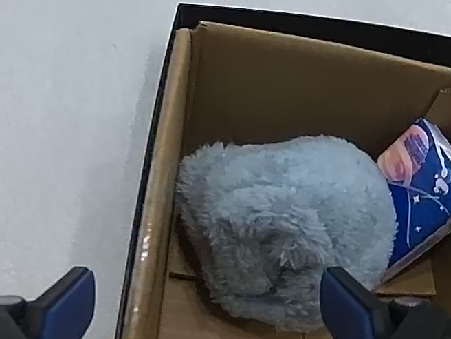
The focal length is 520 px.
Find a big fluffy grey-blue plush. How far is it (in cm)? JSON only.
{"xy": [278, 226], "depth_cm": 17.8}
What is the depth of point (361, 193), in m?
0.186
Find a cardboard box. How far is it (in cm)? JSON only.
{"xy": [354, 81], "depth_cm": 22.5}
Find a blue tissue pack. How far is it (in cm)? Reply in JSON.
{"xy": [436, 198], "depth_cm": 21.0}
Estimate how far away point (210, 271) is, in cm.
20.8
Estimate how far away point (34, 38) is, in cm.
35.6
